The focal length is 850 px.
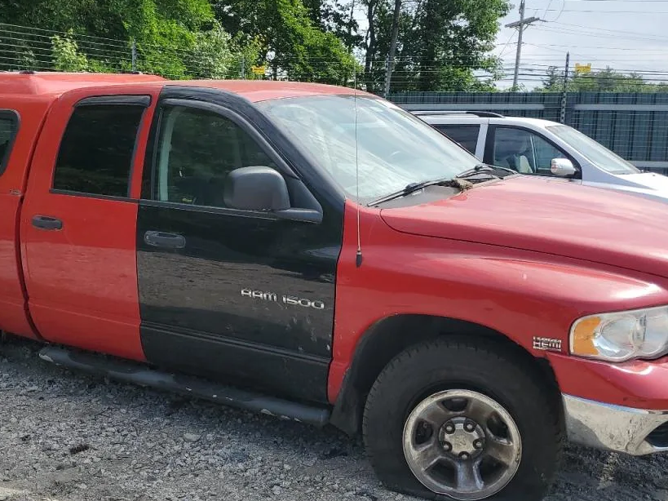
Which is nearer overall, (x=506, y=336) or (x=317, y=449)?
(x=506, y=336)

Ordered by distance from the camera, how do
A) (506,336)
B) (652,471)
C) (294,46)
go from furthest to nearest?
(294,46) → (652,471) → (506,336)

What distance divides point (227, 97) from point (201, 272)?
91cm

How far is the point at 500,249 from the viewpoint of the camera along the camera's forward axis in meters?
3.64

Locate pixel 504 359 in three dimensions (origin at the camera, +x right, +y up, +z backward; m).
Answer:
(0.70, -0.45, -3.55)

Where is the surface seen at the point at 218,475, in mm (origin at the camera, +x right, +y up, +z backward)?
(-566, -1106, -4154)

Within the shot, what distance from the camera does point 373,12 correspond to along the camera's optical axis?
38.4 m

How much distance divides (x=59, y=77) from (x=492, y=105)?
40.2 feet

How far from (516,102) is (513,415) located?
13767 mm

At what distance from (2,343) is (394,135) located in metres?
3.36

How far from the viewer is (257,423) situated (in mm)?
4824

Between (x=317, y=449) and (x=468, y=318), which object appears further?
(x=317, y=449)

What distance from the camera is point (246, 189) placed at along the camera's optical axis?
3.83 meters

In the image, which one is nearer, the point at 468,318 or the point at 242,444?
the point at 468,318

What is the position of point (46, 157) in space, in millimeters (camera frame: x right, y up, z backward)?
(-1688, 543, -4929)

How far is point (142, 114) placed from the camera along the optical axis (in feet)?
15.1

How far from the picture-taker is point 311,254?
155 inches

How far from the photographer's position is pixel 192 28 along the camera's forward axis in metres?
23.0

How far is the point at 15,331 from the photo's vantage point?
5271 mm

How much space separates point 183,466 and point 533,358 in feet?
6.05

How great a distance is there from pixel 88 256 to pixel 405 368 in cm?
199

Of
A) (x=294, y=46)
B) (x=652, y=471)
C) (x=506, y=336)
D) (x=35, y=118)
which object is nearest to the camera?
(x=506, y=336)

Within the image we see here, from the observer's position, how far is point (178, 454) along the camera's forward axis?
14.4 ft
